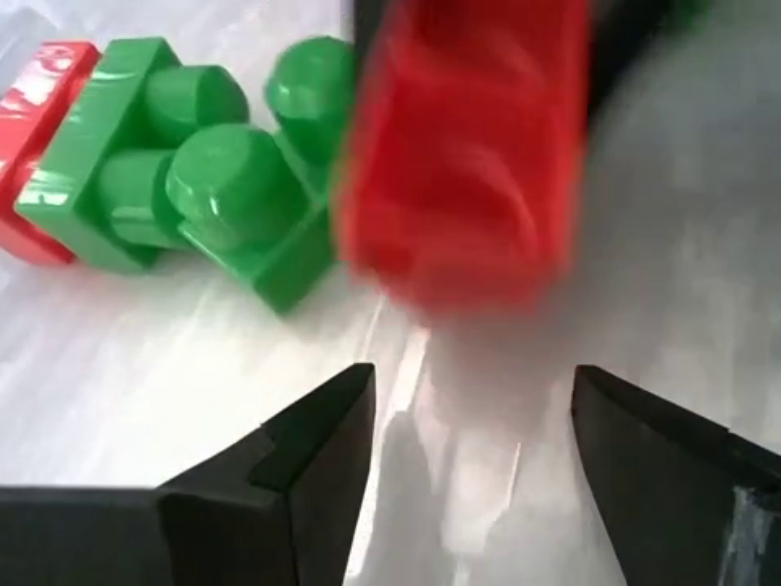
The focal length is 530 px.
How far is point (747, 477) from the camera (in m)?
0.06
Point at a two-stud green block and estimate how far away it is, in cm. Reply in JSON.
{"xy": [129, 155], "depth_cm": 13.7}
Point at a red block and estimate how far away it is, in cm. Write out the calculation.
Location: (467, 132)
Opposite edges: (350, 144), (579, 160)
Size in pixels = sqrt((579 - 350)^2 + (160 - 144)^2) = 230 px
Real size: about 3.5 cm
Distance from the camera = focal length * real size / size in pixels = 530 * 3.5 / 230 = 8.1 cm
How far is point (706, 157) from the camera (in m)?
0.14
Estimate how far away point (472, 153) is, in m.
0.08
